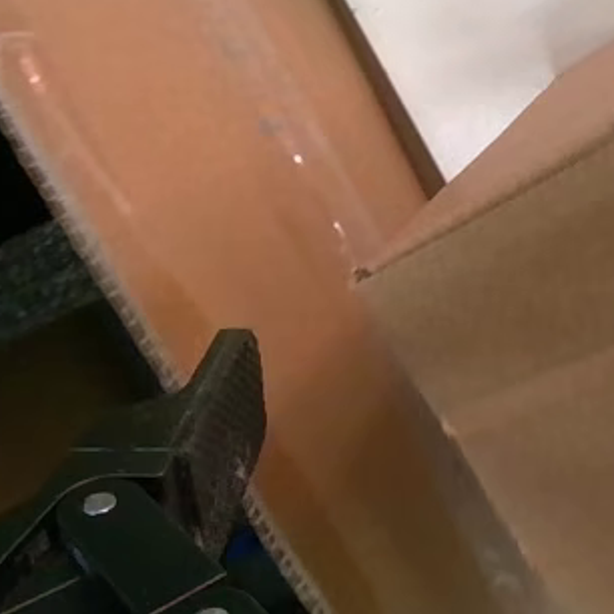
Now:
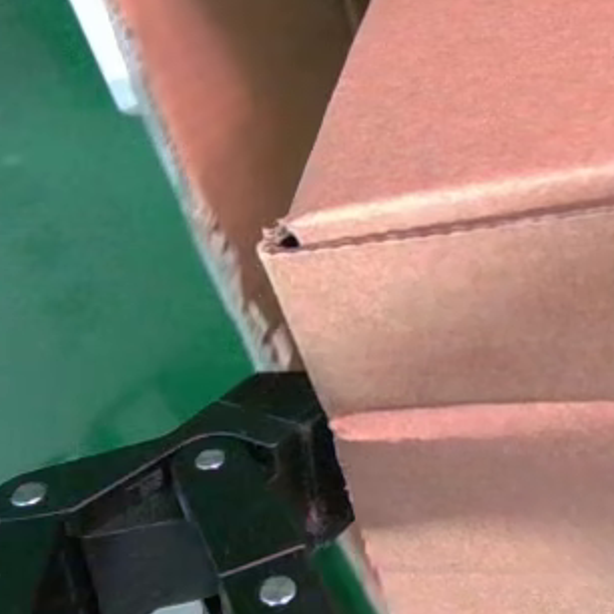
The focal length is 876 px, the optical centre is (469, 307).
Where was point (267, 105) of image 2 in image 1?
out of view
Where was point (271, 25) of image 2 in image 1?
out of view
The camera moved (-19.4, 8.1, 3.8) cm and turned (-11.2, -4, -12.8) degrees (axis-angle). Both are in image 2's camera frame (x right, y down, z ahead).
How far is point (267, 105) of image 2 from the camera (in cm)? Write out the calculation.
Match in image 1: out of view, so can't triangulate
Depth ≈ 35.1 cm
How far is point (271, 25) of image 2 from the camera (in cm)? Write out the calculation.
Match in image 1: out of view, so can't triangulate
Depth ≈ 35.5 cm
